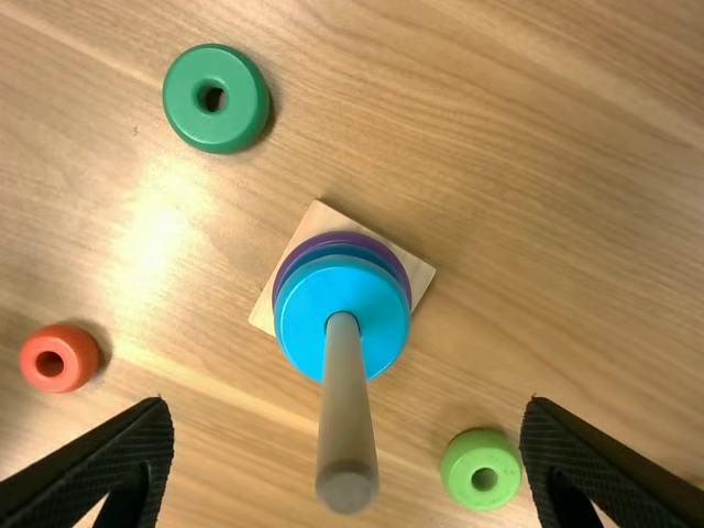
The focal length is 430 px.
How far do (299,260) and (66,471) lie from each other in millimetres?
158

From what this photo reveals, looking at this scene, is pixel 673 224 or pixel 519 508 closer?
pixel 673 224

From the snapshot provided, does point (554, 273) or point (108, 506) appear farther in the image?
point (554, 273)

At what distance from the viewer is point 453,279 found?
0.891 feet

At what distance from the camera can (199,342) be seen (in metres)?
0.28

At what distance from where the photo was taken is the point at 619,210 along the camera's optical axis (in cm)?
26.4

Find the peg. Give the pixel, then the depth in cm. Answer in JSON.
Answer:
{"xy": [345, 430], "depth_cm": 10.3}

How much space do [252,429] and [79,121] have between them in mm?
222

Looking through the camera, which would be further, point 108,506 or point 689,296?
point 689,296

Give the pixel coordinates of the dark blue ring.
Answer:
(331, 251)

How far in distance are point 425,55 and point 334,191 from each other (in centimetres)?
9.4

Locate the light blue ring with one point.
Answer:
(312, 308)

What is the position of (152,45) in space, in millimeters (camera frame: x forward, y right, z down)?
(243, -111, -127)

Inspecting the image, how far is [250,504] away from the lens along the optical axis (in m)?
0.30

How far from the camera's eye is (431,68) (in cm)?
24.7

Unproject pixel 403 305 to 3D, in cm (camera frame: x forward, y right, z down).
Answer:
(19.5, 2.6, 1.8)

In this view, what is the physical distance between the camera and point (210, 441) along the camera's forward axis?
0.957 ft

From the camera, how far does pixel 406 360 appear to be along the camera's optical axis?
28.2cm

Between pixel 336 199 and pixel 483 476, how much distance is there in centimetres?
20.9

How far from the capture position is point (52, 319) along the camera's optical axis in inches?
10.77
